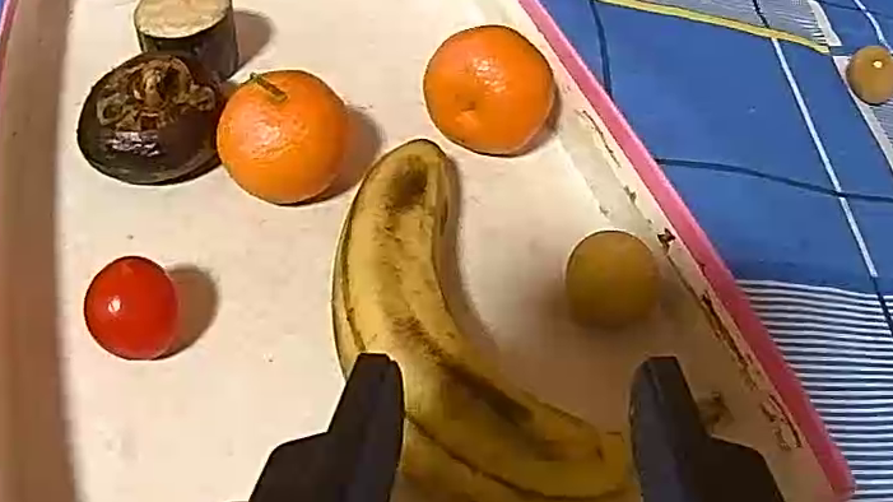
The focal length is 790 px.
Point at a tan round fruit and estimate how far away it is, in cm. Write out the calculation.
Position in the image: (614, 279)
Edges: (612, 231), (612, 328)
Span in the image = 328 − 231 = 97 px
True span ≈ 2.7 cm
Distance = focal length × true span / span in the image = 790 × 2.7 / 97 = 22.0 cm
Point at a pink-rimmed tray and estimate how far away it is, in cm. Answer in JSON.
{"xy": [89, 451], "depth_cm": 16.2}
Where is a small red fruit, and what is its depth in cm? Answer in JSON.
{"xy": [133, 302], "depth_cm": 17.1}
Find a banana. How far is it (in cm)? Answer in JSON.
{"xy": [501, 458], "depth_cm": 16.0}
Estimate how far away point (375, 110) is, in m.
0.269
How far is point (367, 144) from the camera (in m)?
0.255
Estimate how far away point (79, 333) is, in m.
0.184
